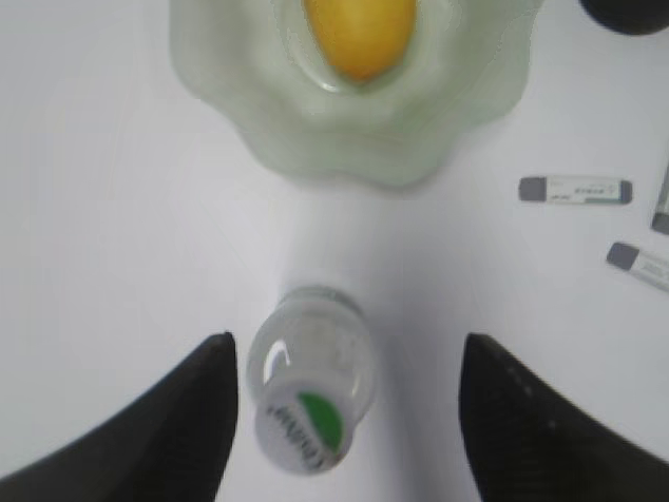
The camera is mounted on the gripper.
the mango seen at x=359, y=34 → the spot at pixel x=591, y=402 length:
26.5 cm.
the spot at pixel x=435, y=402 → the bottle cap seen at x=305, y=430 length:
19.1 cm.
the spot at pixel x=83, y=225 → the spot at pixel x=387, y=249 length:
19.6 cm.
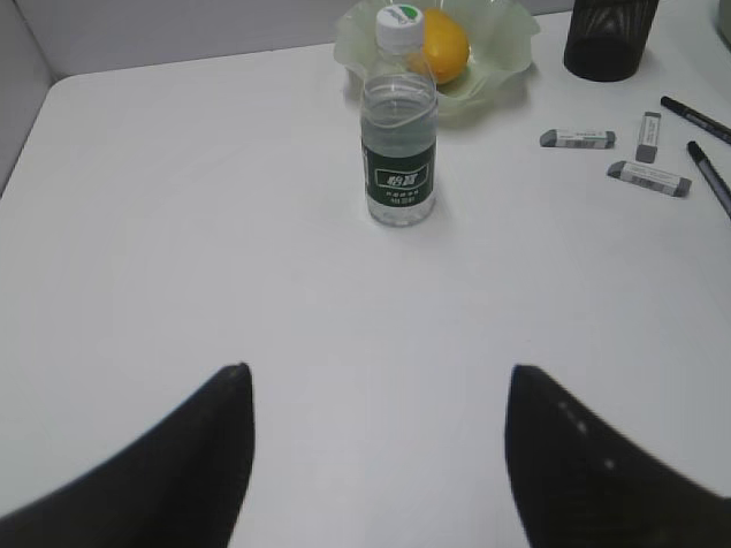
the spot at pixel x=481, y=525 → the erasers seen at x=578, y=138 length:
35.6 cm.
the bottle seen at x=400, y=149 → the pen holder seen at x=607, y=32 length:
29.8 cm.
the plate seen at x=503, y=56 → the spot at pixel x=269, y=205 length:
30.3 cm.
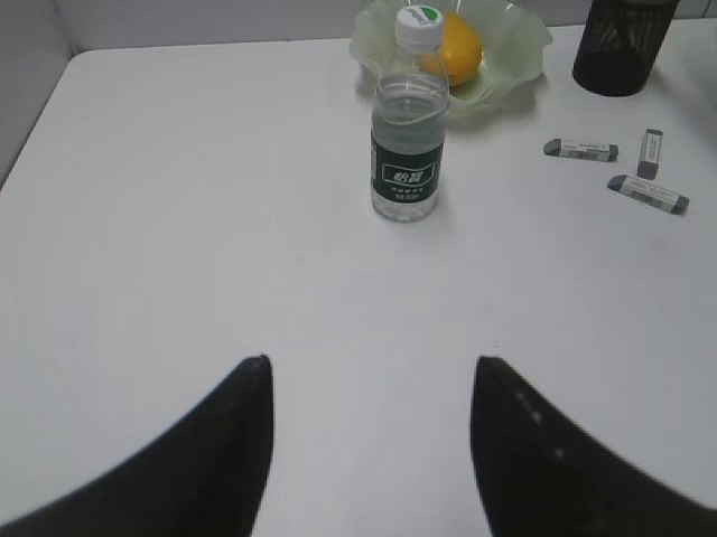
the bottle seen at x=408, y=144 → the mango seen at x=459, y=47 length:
21.0 cm.
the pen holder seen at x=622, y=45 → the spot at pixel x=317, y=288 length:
40.1 cm.
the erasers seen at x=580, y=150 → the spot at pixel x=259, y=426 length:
49.5 cm.
